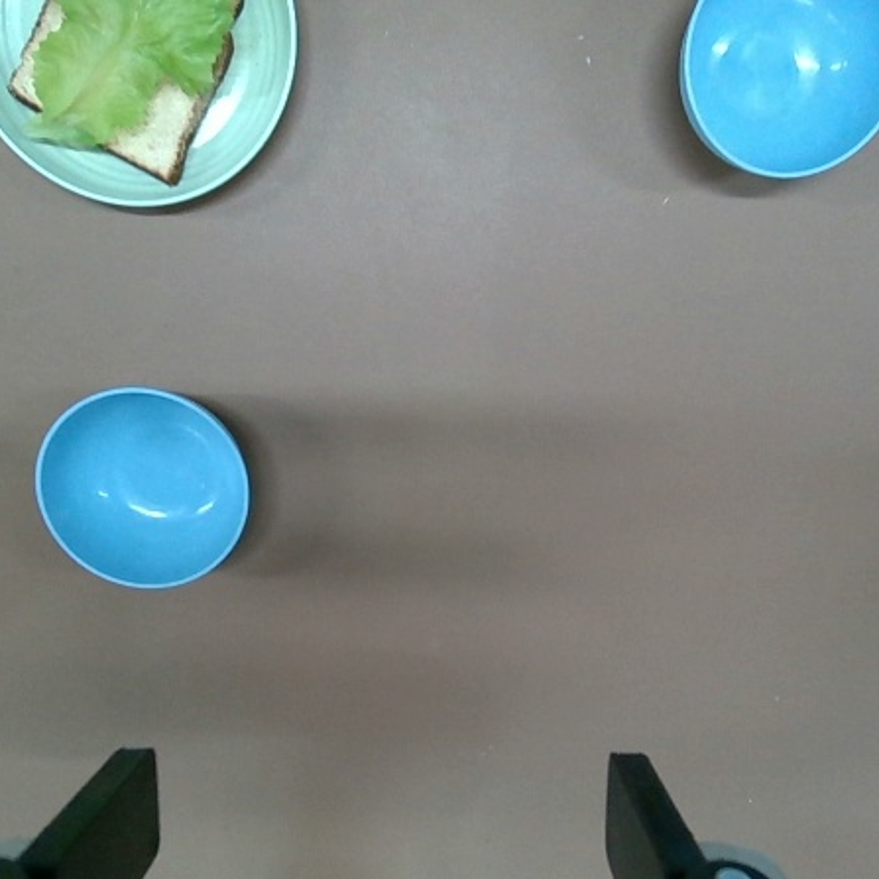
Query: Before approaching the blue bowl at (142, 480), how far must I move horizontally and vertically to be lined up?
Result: Left by 19.8 centimetres / up by 2.9 centimetres.
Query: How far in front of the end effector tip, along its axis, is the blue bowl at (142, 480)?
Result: About 38.1 centimetres.
